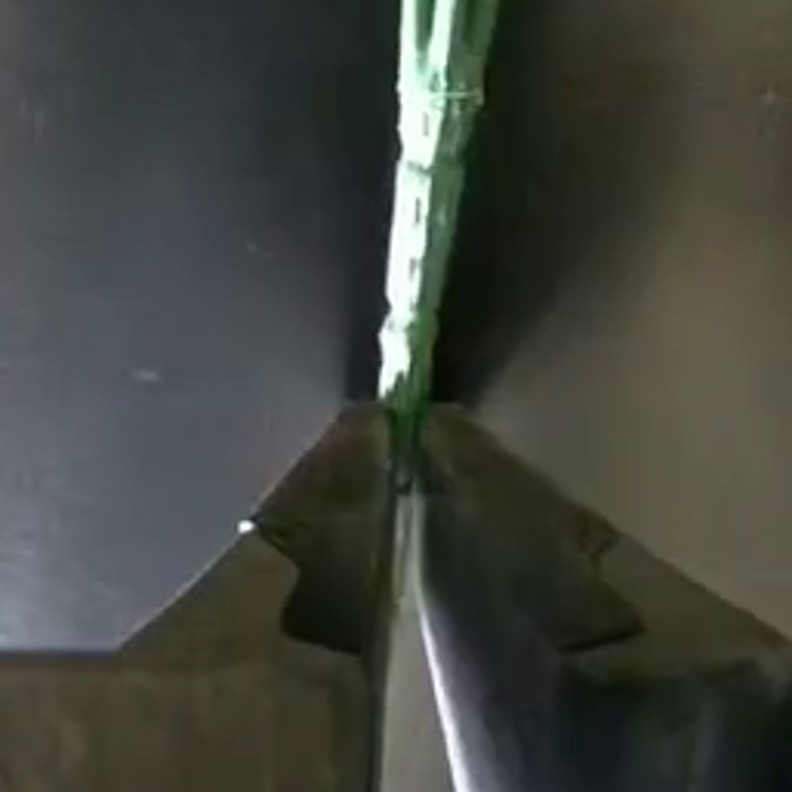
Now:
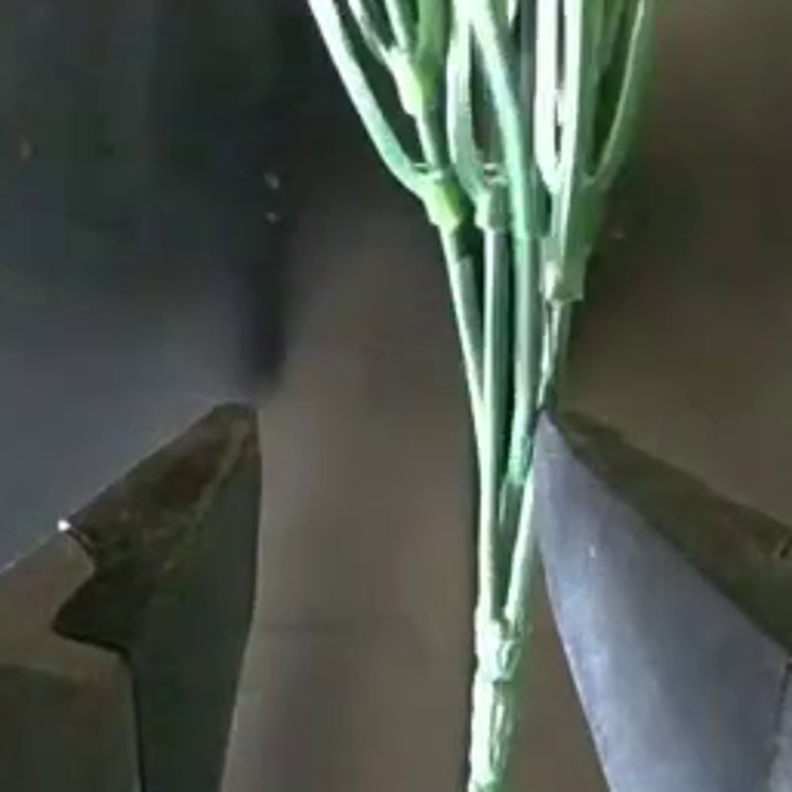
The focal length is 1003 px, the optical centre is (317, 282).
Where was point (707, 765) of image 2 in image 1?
on the gripper
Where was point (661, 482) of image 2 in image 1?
on the gripper
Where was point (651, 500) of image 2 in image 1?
on the gripper
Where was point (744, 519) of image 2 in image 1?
on the gripper
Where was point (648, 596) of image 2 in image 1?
on the gripper
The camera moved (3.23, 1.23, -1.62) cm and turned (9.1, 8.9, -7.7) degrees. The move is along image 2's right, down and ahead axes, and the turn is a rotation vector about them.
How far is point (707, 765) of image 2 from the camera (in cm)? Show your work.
In image 1: it moves with the camera, so can't triangulate
Depth by eye ~ 6.9 cm
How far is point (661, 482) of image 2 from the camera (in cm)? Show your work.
In image 1: it moves with the camera, so can't triangulate
Depth by eye ~ 8.4 cm
